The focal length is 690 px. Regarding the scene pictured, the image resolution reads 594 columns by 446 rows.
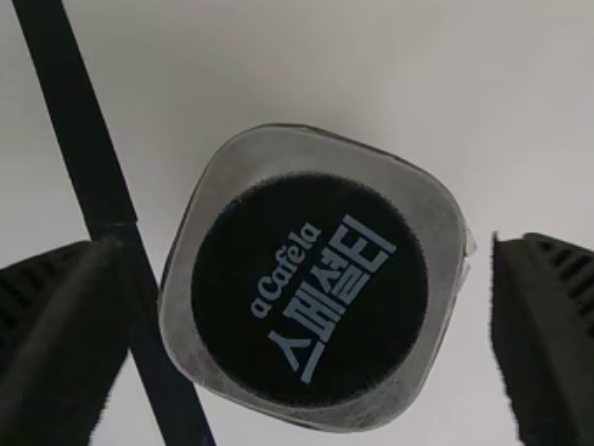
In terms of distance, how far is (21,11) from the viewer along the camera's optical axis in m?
0.288

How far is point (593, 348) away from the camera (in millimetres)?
84

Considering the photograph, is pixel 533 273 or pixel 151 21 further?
pixel 151 21

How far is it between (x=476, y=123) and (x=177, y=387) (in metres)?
0.162

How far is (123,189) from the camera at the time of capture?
28.3 cm

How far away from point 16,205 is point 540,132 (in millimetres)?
216

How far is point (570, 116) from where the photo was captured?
27.8 centimetres

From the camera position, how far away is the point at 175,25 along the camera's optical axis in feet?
0.935

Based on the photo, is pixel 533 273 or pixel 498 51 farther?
pixel 498 51

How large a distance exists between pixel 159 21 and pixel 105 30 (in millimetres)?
22

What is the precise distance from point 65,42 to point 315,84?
0.103 m

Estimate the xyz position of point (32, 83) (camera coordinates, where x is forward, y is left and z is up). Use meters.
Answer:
(0.286, 0.106, 0.057)

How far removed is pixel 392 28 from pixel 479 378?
0.148 m

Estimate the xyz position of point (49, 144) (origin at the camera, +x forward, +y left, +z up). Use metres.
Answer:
(0.285, 0.099, 0.032)

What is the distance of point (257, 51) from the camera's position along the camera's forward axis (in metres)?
0.283

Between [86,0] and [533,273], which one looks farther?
[86,0]

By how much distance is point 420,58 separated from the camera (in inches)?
11.06

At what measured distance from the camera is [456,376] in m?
0.275

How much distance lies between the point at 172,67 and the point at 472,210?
136mm

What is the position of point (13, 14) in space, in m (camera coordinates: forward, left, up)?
(0.288, 0.115, 0.085)

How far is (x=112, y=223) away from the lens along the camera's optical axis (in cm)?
28.3
